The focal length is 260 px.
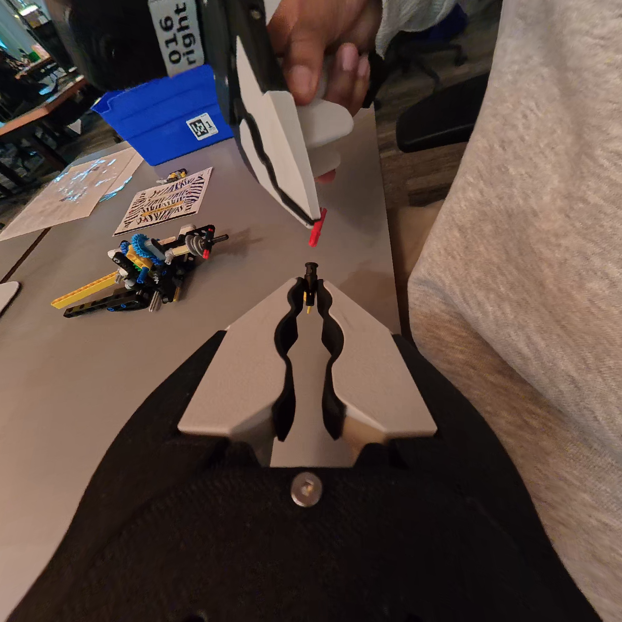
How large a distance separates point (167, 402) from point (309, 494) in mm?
44

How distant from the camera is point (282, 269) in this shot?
24.3 cm

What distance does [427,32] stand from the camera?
1.852 metres

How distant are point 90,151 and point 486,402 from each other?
4.559 metres

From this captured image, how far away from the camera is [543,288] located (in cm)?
8.7

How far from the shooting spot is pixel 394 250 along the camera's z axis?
8.78 inches

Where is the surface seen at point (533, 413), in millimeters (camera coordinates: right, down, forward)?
(90, 41, 105)

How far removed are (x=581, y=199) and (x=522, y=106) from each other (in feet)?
0.157

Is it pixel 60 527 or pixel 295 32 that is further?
pixel 60 527

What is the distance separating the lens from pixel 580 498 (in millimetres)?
94

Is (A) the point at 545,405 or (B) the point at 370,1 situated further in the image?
(B) the point at 370,1

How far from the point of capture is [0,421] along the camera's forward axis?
0.250m

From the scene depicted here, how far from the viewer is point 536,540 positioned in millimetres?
47

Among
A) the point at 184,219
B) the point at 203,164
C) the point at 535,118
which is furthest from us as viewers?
the point at 203,164

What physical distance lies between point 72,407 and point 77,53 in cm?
25.9

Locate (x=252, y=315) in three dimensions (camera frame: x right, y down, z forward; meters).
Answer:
(-0.024, 0.002, 0.106)

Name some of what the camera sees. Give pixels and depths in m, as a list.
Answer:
- blue bin (161, 114): 0.403 m
- striped sticker sheet (165, 201): 0.391 m
- grey counter (101, 363): 0.250 m
- black pin (309, 274): 0.143 m
- partly built lego model (148, 266): 0.244 m

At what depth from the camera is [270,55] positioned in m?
0.132
